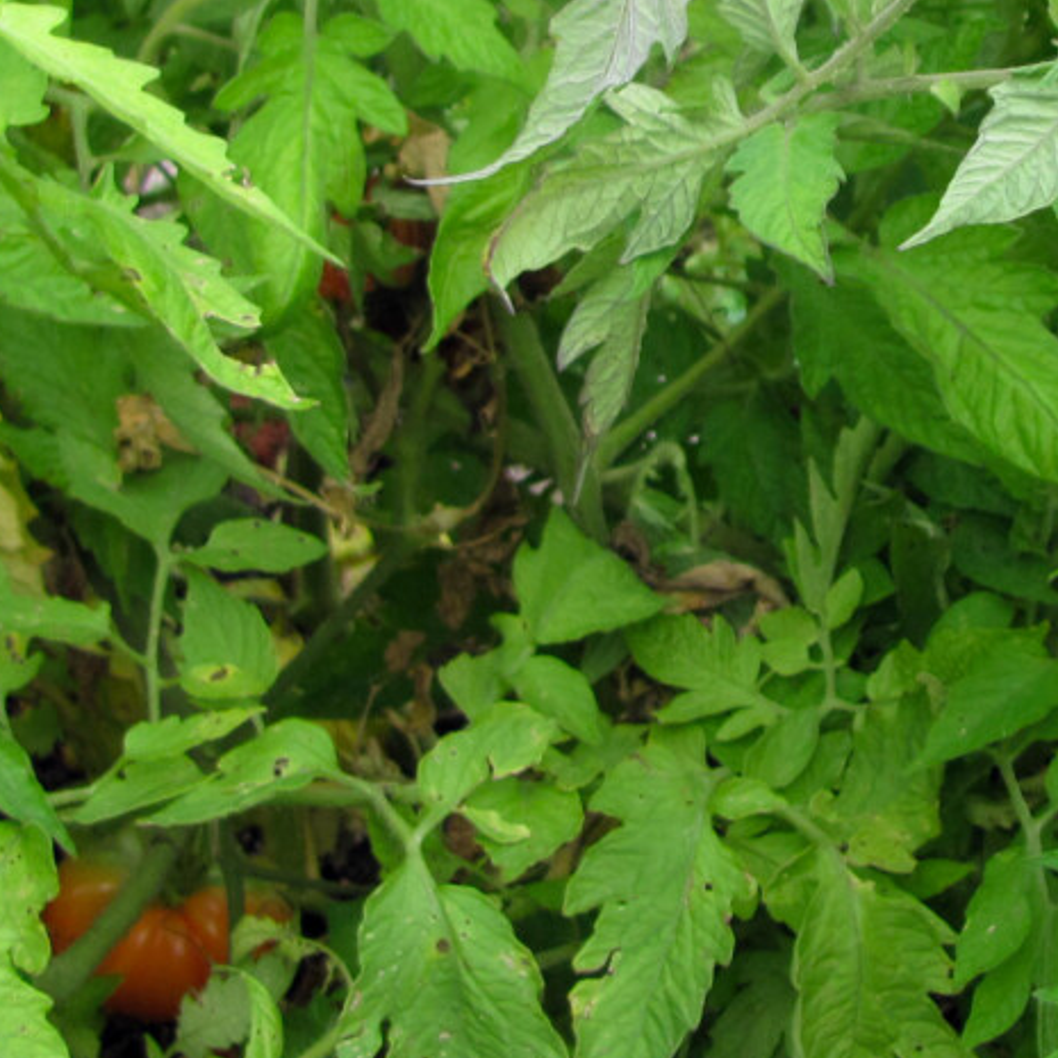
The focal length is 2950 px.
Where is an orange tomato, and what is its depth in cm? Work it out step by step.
Location: (146, 943)
Endpoints: (53, 897), (212, 970)
Apparent span = sqrt((212 - 53)^2 + (970 - 897)^2) = 175 px
Physical span ≈ 4.1 cm
Depth = focal length * physical span / apparent span = 2950 * 4.1 / 175 = 69.1 cm
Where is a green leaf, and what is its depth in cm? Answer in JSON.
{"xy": [449, 1047], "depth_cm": 53.7}
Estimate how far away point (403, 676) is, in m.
0.710
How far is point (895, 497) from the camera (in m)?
0.664
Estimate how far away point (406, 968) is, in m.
0.536
